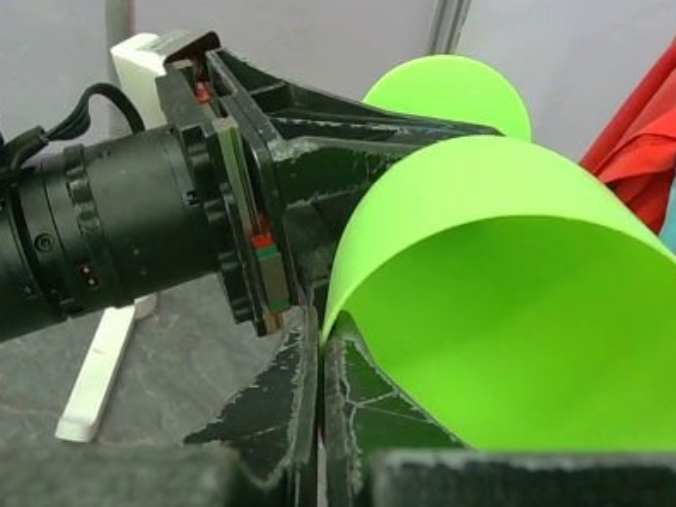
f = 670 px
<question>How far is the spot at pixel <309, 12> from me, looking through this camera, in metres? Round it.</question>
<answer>0.81 m</answer>
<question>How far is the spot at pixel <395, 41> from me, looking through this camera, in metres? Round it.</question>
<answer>0.91 m</answer>
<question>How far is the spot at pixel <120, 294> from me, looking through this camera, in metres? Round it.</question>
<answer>0.22 m</answer>
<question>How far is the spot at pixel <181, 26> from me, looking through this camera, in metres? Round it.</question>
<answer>0.74 m</answer>
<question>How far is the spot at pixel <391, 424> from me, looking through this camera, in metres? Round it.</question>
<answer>0.08 m</answer>
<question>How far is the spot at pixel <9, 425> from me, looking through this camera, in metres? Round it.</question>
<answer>0.59 m</answer>
